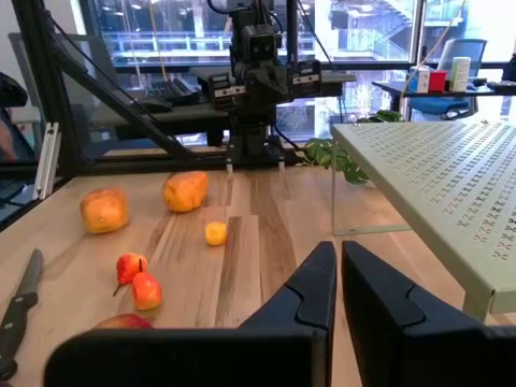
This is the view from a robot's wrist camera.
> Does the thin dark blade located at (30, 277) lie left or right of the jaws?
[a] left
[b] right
a
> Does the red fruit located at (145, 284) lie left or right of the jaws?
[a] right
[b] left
b
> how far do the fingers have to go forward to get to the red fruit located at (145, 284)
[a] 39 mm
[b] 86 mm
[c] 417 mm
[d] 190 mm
d
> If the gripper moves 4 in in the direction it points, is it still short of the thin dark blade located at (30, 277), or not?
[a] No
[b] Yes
b
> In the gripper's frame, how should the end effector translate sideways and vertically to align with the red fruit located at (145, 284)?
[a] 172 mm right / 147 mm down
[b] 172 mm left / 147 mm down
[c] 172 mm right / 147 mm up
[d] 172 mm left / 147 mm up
b
